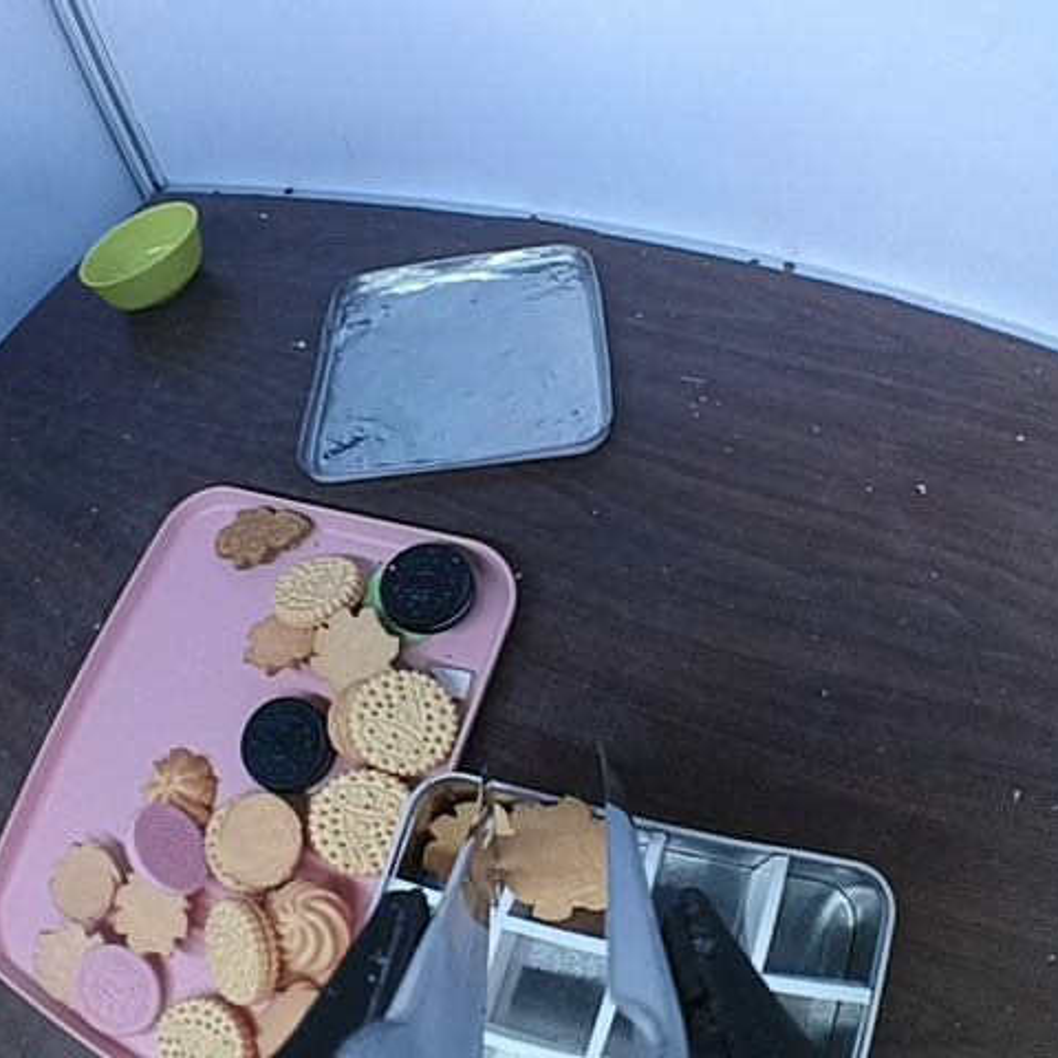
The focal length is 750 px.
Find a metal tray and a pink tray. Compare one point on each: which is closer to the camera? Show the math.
Metal tray: at (461, 362), depth ≈ 46.5 cm
Pink tray: at (162, 684), depth ≈ 35.7 cm
Depths: 35.7 < 46.5
Closer: pink tray
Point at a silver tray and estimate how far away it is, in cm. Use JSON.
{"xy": [810, 913], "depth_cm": 26.1}
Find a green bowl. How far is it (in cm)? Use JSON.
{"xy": [153, 270], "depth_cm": 51.5}
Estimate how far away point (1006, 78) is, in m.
0.328
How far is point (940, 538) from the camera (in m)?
0.354
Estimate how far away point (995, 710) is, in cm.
29.9
